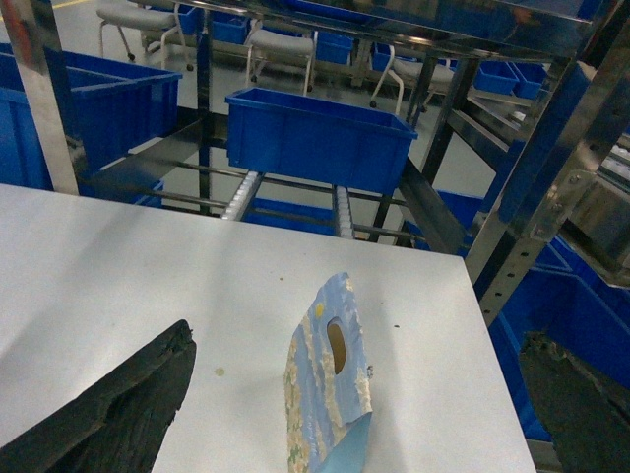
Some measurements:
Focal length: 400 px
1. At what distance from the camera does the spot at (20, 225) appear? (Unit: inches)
The camera is 20.3 in from the spot at (20, 225).
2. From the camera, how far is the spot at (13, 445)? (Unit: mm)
About 60 mm.
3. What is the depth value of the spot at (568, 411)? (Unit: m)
The depth is 0.083 m.
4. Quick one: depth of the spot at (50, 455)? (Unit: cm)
5.8 cm from the camera.
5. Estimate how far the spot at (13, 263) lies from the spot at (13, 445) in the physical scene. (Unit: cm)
I'd say 51.6 cm.
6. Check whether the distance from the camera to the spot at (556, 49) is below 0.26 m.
No
